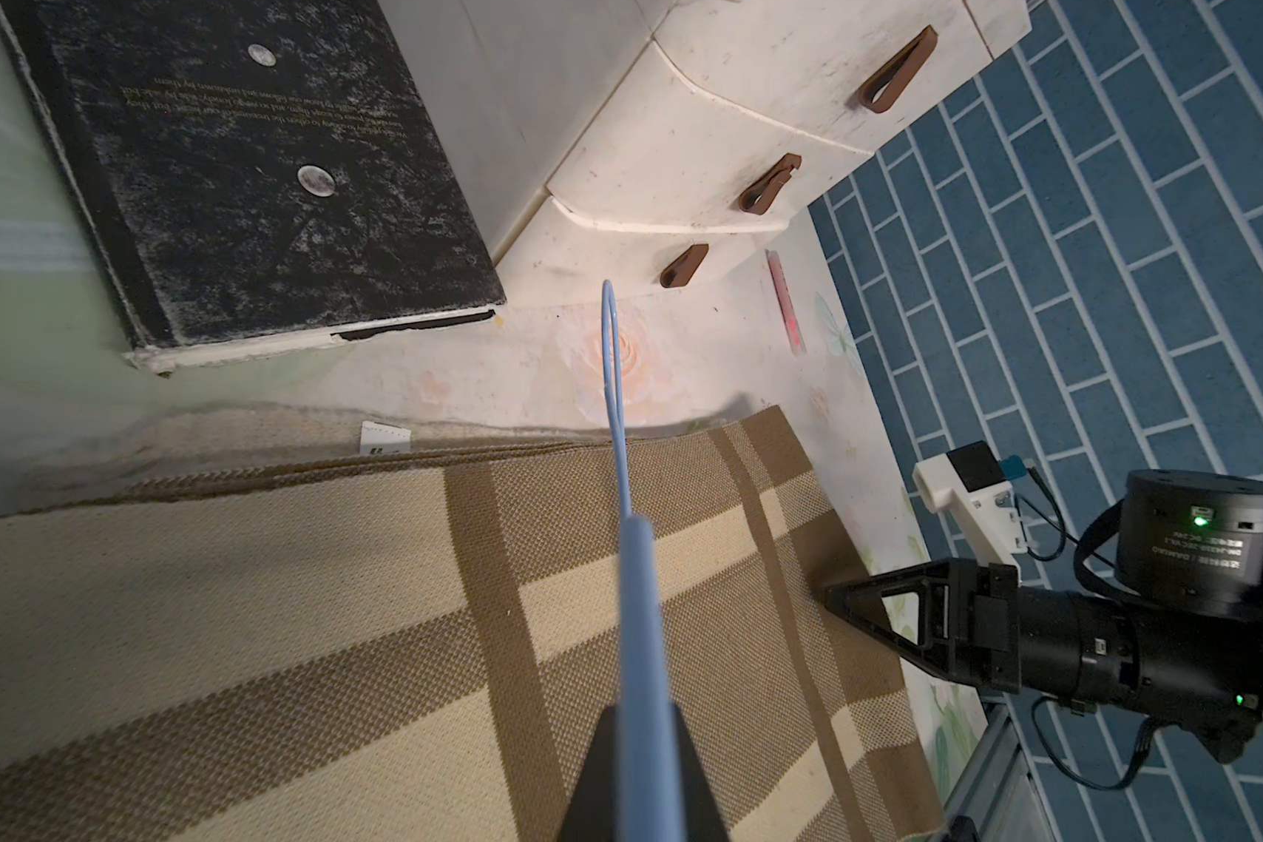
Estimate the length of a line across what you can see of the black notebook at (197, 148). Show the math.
Physical size ≈ 16.1 cm
Endpoints: (75, 197), (406, 66)
Apparent size = √((406 - 75)² + (197 - 66)²) = 356 px
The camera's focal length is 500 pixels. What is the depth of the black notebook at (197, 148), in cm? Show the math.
Depth = focal length · physical size / apparent size = 500 · 16.1 / 356 = 22.6 cm
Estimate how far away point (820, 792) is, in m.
0.306
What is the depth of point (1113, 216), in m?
0.516
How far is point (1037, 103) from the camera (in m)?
0.551
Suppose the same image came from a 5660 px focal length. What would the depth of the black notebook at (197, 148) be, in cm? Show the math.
Depth = focal length · physical size / apparent size = 5660 · 16.1 / 356 = 256.0 cm
